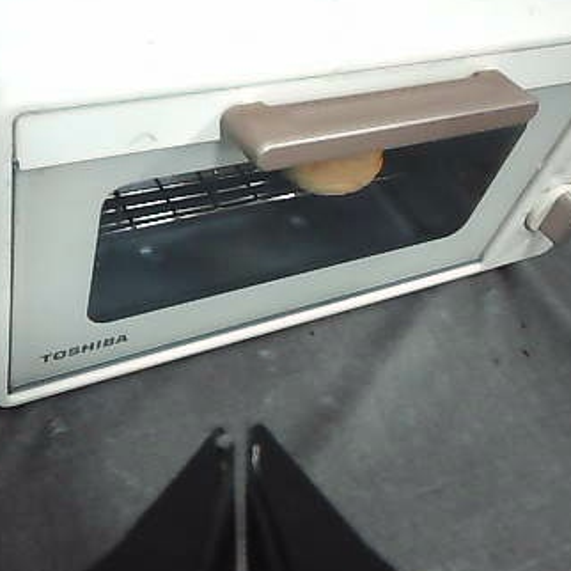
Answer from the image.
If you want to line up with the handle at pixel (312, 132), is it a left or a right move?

right

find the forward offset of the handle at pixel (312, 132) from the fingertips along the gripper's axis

17.0 cm

